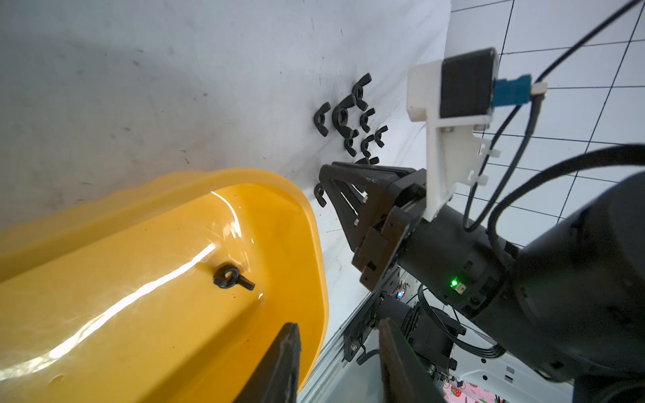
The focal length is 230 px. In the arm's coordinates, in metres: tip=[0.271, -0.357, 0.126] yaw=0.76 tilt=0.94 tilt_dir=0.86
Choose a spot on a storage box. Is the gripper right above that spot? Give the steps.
Storage box: at (105, 279)
Spot straight below the gripper: (212, 249)
Gap right in the picture ≈ -0.049 m
Gap up in the picture ≈ 0.009 m, ignoring height (the point only appears below the landing spot because of the viewpoint)
Picture right, in the arm's axes = (cos(yaw), sin(yaw)) = (cos(0.76), sin(0.76)) = (0.725, 0.689)
Picture up, in the arm's axes = (-sin(yaw), cos(yaw)) = (-0.689, 0.725)
Move = gap right × picture right + gap up × picture up = -0.049 × (0.725, 0.689) + 0.009 × (-0.689, 0.725) = (-0.042, -0.027) m
New position = tip + move = (0.271, -0.357) + (-0.042, -0.027) = (0.229, -0.384) m
Length of the move = √((-0.042)² + (-0.027)²) = 0.050 m
Lined up (within 0.02 m)? 0.050 ≥ 0.02, so no
